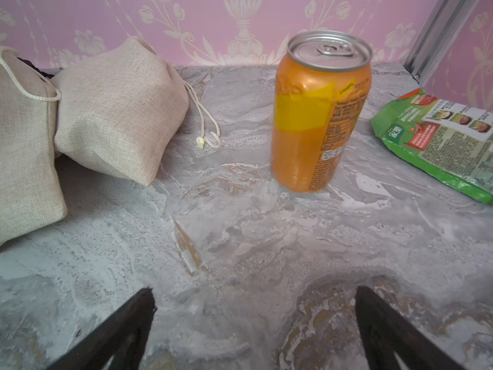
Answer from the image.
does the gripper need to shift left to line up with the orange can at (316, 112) No.
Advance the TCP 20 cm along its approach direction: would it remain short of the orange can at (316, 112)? No.
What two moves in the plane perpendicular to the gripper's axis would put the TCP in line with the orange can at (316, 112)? Right: 4.1 cm; up: 6.5 cm.
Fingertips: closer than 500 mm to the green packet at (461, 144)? Yes.
